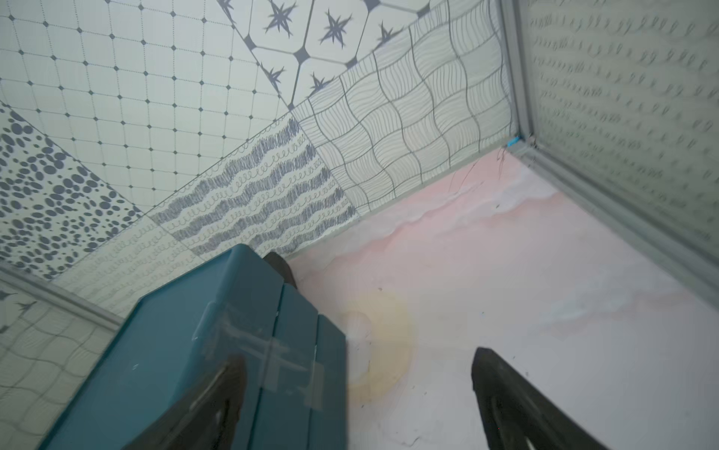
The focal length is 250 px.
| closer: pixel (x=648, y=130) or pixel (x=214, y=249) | Pixel (x=648, y=130) |
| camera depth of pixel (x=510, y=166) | 18 inches |
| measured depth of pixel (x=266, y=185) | 22 inches |
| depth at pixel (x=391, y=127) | 20 inches |
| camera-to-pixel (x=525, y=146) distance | 19 inches |
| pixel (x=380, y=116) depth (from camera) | 19 inches |
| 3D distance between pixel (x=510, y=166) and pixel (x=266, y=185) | 19 inches |
